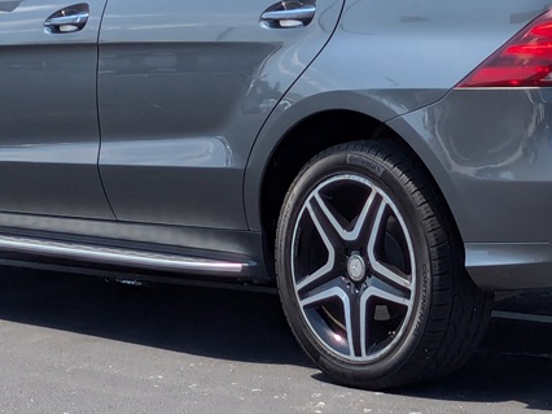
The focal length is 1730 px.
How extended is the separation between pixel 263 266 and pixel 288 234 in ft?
0.78

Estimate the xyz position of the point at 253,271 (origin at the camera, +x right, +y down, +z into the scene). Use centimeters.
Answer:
(-8, 22, 581)

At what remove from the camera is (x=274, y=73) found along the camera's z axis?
5558mm

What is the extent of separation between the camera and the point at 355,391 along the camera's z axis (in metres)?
5.60

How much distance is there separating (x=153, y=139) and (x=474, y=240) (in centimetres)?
139

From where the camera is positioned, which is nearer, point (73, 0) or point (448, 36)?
point (448, 36)

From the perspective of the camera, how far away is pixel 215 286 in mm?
7410

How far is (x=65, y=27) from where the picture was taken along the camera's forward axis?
6.24 meters

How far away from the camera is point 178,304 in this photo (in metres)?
7.09

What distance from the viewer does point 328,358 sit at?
5.59 meters

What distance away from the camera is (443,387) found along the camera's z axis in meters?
5.59

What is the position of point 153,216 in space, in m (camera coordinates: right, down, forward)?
(-0.43, 0.03, 6.10)

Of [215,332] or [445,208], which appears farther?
[215,332]

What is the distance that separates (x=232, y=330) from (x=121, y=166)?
861 millimetres

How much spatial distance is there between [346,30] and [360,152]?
1.27 ft

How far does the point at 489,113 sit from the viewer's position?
502cm

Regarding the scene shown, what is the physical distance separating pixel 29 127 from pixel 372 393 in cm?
176

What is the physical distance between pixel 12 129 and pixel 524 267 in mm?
2307

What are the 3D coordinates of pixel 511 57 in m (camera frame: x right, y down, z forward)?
(0.68, -0.43, 4.98)

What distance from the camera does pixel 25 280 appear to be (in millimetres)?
7682
